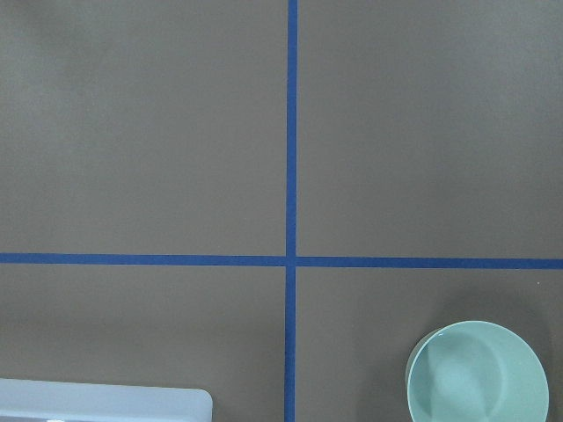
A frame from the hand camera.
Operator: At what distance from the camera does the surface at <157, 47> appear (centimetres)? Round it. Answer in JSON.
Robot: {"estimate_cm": 42}
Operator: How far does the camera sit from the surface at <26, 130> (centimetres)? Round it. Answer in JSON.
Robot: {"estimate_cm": 41}
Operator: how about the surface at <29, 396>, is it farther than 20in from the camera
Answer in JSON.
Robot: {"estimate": false}
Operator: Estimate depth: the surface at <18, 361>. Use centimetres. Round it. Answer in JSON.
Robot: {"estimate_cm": 39}
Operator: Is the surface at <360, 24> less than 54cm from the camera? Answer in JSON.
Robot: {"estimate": true}
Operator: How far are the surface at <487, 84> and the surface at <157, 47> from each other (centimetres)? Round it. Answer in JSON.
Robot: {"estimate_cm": 34}
